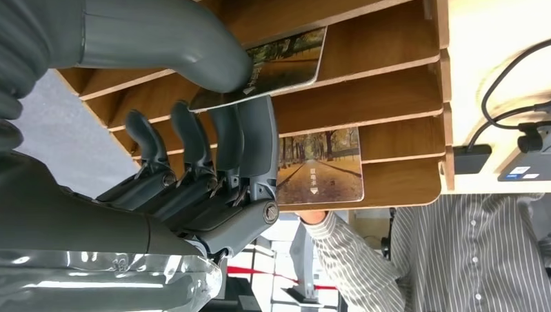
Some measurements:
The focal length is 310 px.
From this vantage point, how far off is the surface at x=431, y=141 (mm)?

In camera coordinates, the surface at x=431, y=141 has a depth of 167 mm.

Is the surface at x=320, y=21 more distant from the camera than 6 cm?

Yep

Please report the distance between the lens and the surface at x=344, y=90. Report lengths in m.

Along the camera's viewing axis, the surface at x=344, y=90 is 0.17 m out.

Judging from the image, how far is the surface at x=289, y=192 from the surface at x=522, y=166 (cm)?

Measured in 3D, the distance from the surface at x=289, y=192 to the surface at x=522, y=166 is 33 cm.

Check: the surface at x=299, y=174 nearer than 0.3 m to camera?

Yep

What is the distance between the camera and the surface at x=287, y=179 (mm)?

In camera coordinates, the surface at x=287, y=179 has a depth of 191 mm.

